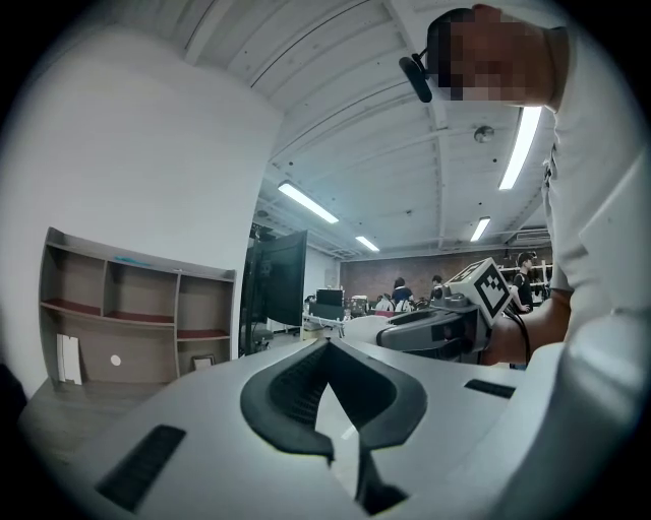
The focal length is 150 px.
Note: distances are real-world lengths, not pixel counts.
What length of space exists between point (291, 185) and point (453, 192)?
2.587 m

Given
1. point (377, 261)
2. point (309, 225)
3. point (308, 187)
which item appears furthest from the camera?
point (377, 261)

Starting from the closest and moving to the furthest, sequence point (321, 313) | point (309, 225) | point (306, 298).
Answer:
point (321, 313)
point (309, 225)
point (306, 298)

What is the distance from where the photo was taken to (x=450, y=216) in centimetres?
268.5

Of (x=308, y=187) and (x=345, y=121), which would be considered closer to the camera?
(x=345, y=121)

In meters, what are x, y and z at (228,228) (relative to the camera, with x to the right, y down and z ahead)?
(-0.562, -0.190, 0.805)

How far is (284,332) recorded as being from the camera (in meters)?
4.133

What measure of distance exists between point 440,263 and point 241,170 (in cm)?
515.5

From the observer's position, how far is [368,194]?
8.225ft

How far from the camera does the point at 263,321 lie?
12.318 ft

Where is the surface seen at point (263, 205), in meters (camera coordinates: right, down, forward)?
(-1.143, -1.043, 2.710)

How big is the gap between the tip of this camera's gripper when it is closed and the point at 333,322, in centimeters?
268.7

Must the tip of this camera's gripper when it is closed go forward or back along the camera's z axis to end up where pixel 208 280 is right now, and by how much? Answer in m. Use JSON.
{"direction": "forward", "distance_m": 0.588}

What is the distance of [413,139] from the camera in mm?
1197

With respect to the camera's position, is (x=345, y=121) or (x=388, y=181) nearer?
(x=345, y=121)

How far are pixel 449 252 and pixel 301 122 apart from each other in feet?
16.192

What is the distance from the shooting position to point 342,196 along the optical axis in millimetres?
2630

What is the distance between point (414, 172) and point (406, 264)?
3.251 m

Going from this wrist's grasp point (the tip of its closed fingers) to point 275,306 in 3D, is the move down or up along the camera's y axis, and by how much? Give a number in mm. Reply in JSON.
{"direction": "down", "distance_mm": 328}

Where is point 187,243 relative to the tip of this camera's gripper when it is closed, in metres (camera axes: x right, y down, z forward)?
(-0.698, -0.140, 0.512)

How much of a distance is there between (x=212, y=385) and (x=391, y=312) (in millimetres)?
2302

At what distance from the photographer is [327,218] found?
2558 mm

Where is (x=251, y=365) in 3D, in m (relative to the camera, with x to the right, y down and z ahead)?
(-0.037, 0.053, 0.064)

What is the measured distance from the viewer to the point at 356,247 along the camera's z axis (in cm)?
469.8

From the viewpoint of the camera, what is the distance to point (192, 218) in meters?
0.641

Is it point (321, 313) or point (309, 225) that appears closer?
point (321, 313)

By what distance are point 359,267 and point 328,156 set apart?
12.901 ft
